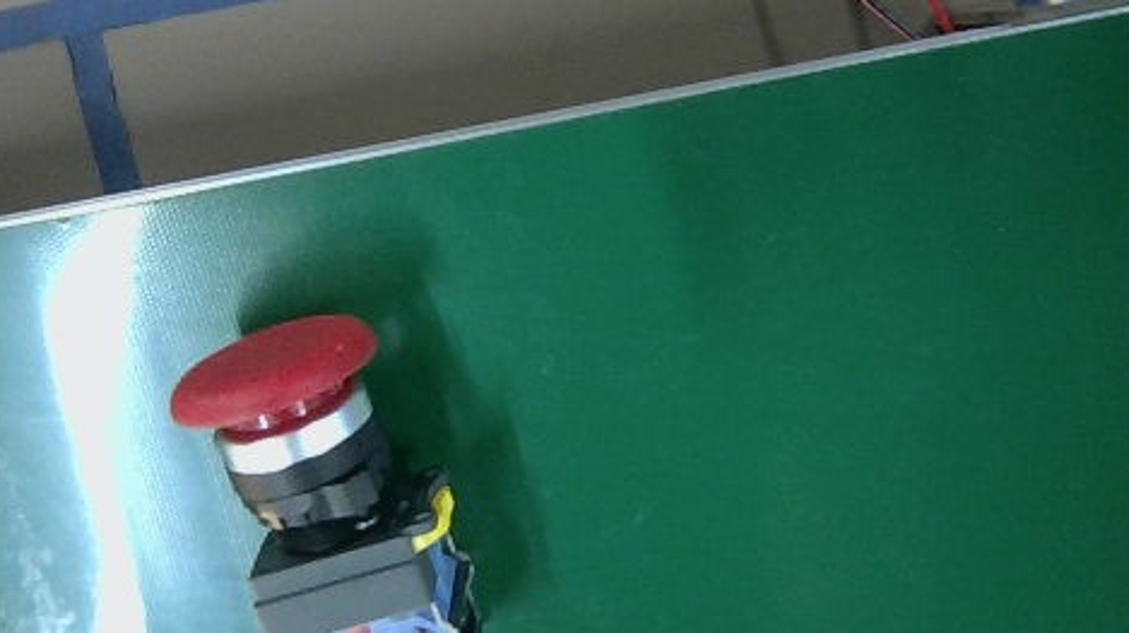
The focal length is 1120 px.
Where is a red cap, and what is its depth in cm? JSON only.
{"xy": [285, 374], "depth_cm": 20.1}
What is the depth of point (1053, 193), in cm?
22.2
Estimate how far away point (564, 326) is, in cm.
22.8
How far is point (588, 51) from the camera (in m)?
0.28
